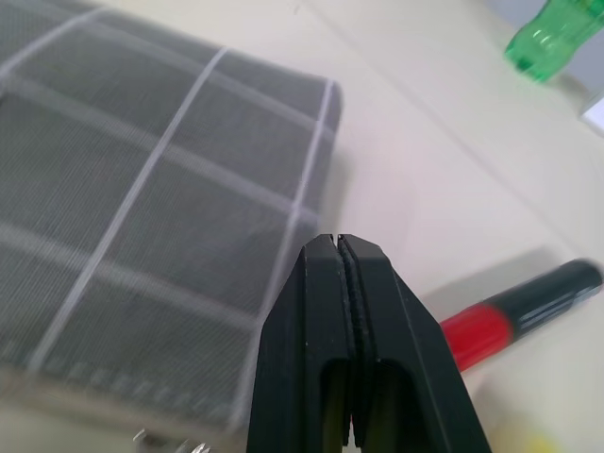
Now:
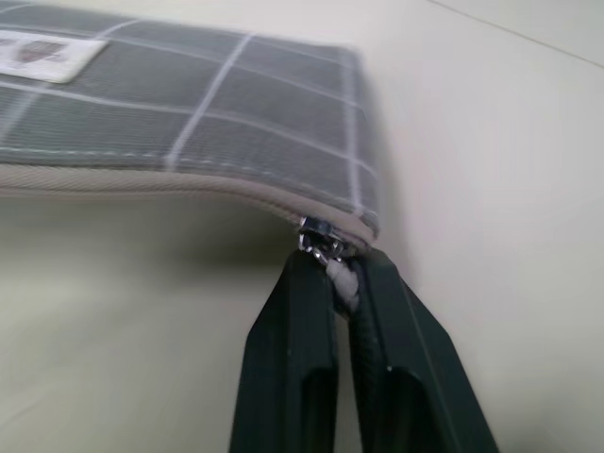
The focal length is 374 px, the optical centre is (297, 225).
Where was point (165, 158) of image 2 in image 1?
moved
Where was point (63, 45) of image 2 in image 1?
out of view
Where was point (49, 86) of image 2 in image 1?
out of view
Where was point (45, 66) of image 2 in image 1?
out of view
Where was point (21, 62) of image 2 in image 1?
out of view
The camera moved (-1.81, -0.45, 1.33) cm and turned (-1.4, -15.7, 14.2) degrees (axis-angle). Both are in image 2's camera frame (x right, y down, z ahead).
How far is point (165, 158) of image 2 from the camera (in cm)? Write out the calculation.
Match in image 1: it moved, so can't triangulate
Depth ≈ 7.8 cm
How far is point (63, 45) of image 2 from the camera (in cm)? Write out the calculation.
Match in image 1: out of view, so can't triangulate
Depth ≈ 11.2 cm
